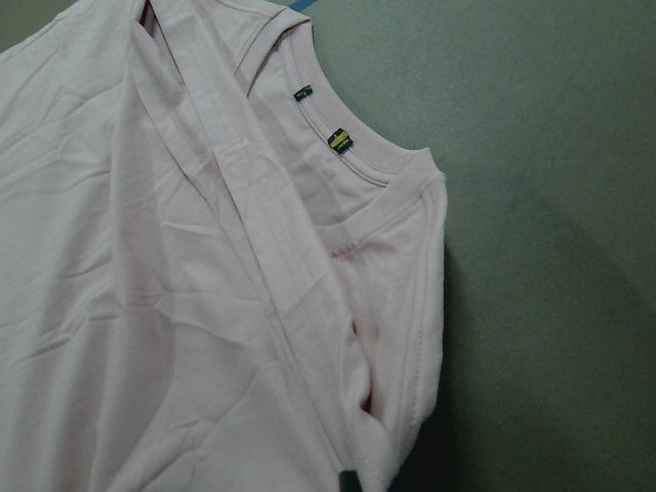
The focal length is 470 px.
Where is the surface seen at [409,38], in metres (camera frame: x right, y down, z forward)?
(0.051, -0.131, 0.302)

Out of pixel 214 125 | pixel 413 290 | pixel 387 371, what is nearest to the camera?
pixel 387 371

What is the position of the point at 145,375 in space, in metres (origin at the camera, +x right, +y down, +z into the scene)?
(-0.103, 0.073, 0.264)

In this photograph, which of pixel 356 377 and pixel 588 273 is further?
pixel 588 273

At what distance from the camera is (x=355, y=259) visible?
25.8cm

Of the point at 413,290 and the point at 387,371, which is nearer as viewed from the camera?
the point at 387,371

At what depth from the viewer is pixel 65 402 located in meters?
0.27

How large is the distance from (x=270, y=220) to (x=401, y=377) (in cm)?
11.2

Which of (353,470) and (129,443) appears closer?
(353,470)

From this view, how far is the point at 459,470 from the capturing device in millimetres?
221

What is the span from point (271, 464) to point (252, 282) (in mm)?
92

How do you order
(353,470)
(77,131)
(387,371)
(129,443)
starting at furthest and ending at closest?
(77,131) > (129,443) > (387,371) > (353,470)

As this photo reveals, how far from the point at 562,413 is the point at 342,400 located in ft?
0.34

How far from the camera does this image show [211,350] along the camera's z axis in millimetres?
257

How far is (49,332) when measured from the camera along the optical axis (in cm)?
29.2

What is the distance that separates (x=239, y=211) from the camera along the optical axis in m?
0.27

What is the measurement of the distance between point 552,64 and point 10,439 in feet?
1.25

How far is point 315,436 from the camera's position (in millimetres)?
207

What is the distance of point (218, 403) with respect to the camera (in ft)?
0.81

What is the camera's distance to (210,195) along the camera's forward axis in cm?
28.9

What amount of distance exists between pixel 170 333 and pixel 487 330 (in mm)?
173

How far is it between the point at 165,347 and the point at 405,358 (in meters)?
0.14

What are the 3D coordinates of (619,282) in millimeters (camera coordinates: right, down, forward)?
(140, 18, 227)
